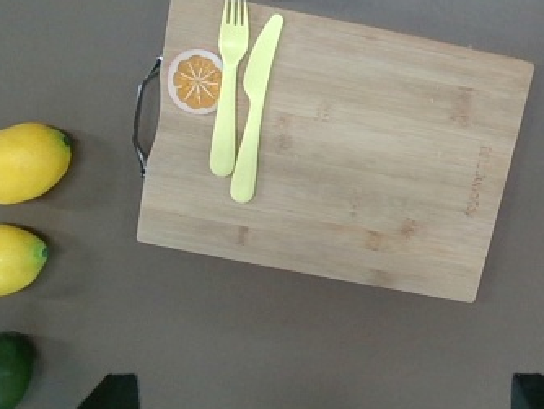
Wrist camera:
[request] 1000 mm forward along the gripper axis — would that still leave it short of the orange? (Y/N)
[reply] N.
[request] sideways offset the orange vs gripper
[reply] Left 144 mm.
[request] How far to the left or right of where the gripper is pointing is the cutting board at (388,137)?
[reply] Right 29 mm.
